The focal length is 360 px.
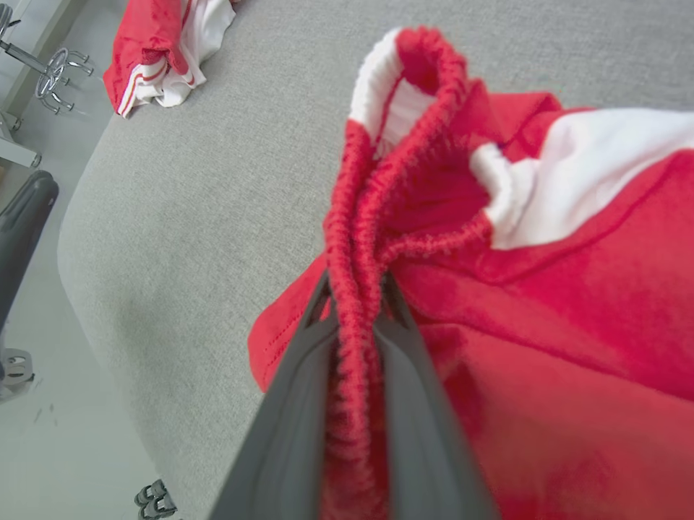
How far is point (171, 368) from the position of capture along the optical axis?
251 mm

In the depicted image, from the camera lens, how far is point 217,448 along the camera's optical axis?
0.214m

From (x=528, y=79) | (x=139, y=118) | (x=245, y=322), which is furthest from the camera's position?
(x=139, y=118)

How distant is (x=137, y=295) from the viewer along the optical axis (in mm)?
294

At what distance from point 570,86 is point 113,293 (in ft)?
1.204

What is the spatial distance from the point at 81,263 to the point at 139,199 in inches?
4.42

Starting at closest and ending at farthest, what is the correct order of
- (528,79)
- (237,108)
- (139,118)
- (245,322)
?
(528,79)
(245,322)
(237,108)
(139,118)

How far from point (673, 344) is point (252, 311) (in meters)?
0.196

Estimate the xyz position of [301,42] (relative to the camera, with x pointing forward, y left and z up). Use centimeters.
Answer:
(26.3, 3.4, 16.4)

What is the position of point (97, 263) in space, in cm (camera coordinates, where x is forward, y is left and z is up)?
(34.7, 24.1, -0.3)

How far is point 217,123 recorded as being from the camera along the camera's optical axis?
0.289 meters

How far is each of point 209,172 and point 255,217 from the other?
7.4 centimetres

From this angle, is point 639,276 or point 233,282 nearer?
point 639,276

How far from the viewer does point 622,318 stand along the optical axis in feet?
0.374

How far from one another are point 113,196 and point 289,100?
23.0 centimetres

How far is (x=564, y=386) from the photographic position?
10.9 cm

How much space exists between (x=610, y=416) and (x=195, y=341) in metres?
0.230

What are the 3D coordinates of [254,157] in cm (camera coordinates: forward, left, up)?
(25.2, 6.5, 7.3)

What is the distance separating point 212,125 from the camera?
291 millimetres

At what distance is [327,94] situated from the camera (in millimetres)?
230

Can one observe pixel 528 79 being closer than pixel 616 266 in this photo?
No

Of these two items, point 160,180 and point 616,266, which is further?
point 160,180

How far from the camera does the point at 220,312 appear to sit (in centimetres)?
23.3
